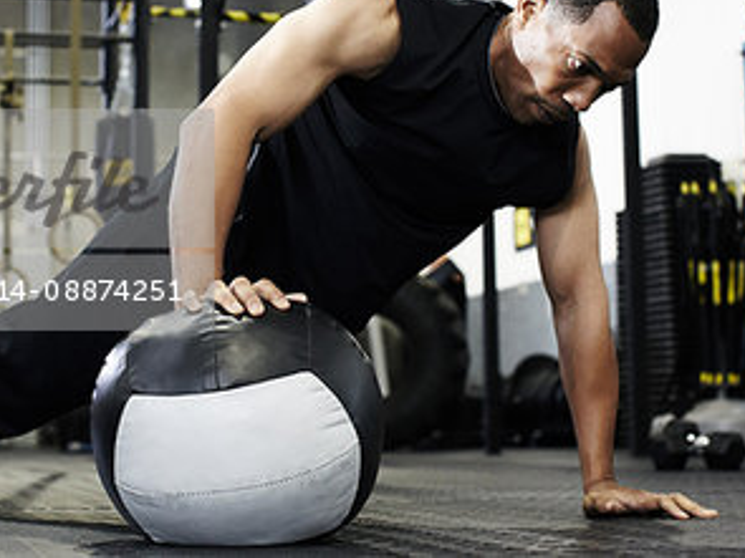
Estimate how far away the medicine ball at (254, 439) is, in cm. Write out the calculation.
Opposite edges: (90, 425), (384, 425)
Physical span: about 31.9 cm
Span in the image = 384 - 90 = 294 px
Focal length: about 1410 px
Distance = focal length * physical span / span in the image = 1410 * 31.9 / 294 = 153.0 cm
